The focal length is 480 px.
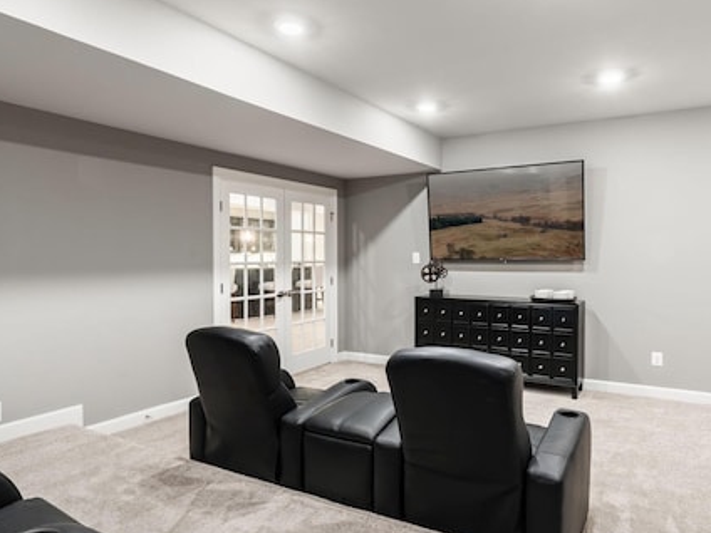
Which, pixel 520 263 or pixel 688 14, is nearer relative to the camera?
pixel 688 14

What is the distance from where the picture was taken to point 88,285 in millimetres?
3673

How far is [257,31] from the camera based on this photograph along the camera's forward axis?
2.89 m

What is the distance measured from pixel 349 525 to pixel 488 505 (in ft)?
1.85

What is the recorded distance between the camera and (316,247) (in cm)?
574

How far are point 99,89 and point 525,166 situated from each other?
3536 mm

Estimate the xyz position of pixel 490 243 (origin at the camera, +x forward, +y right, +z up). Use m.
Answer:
(4.90, 1.43, 0.24)

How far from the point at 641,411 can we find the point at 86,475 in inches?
151

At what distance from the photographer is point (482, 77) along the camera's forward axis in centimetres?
345

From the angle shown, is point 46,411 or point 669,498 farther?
point 46,411

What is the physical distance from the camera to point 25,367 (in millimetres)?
3368

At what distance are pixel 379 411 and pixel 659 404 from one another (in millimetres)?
2928

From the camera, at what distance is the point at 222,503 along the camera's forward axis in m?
2.21

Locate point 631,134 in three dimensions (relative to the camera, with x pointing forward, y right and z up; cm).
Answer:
(413, 254, 121)

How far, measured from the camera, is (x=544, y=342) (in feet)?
13.9

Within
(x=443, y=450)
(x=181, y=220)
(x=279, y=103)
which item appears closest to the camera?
(x=443, y=450)

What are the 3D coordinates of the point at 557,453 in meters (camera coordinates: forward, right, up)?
(1.79, 0.79, -0.73)

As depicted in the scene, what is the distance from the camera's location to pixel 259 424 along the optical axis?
96.8 inches

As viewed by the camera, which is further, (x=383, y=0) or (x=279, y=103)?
(x=279, y=103)

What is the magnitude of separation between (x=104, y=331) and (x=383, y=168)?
9.89 ft

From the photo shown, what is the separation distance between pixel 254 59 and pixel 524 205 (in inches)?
112

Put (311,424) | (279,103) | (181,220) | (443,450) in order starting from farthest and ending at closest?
(181,220) > (279,103) > (311,424) > (443,450)

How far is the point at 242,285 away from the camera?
15.8 ft
